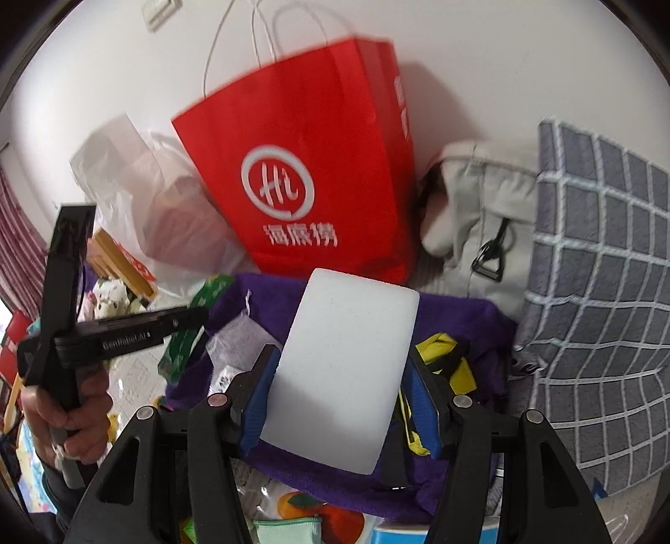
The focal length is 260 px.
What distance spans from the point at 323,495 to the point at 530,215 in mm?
279

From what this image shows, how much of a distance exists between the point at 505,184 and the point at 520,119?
13.1 cm

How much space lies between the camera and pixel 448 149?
0.633ft

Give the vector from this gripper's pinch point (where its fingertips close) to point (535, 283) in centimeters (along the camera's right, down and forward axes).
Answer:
(13.7, -3.8, 1.6)

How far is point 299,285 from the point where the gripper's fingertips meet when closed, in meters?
0.19

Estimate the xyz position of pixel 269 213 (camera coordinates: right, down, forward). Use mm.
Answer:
(-80, -79, 273)

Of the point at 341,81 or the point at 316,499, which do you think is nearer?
the point at 341,81

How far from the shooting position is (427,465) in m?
0.17

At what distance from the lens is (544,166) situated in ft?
0.39

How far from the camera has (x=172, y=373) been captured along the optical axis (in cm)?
18.9

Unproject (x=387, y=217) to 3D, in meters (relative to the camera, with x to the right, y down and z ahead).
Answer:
(0.043, -0.062, 0.231)

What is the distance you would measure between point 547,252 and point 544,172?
5.5 centimetres

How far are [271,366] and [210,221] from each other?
322 millimetres

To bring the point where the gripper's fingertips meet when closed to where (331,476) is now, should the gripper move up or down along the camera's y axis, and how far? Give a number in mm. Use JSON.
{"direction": "down", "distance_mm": 129}

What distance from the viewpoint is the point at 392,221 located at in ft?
0.77

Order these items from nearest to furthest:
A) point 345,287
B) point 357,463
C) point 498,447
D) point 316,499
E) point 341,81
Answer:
point 498,447 → point 357,463 → point 345,287 → point 341,81 → point 316,499

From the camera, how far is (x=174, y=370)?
19.0 centimetres

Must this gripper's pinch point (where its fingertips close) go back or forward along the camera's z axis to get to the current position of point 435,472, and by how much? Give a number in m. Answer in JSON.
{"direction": "forward", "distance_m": 0.031}

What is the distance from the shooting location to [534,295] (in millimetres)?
146

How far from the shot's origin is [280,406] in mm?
94

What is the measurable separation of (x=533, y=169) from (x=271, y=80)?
0.22 metres

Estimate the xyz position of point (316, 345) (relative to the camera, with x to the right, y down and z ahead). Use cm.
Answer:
(-1.0, 2.5, 10.3)

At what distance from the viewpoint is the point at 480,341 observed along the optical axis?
20.5 cm

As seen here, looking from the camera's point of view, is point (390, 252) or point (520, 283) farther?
point (390, 252)

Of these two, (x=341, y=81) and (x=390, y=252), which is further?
(x=390, y=252)

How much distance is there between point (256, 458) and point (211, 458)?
201mm

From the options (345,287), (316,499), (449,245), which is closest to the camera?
(345,287)
